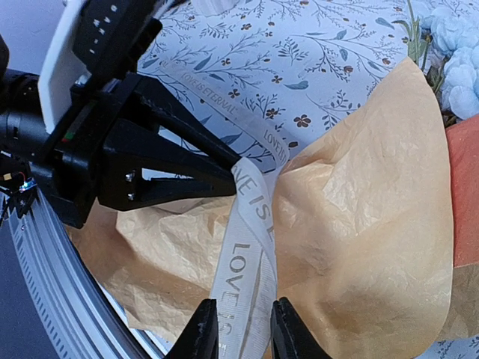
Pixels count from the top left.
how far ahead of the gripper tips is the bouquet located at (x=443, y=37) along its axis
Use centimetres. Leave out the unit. 13.0
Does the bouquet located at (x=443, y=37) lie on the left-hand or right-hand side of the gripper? right
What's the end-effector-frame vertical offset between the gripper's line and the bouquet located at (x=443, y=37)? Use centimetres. 13.7 up
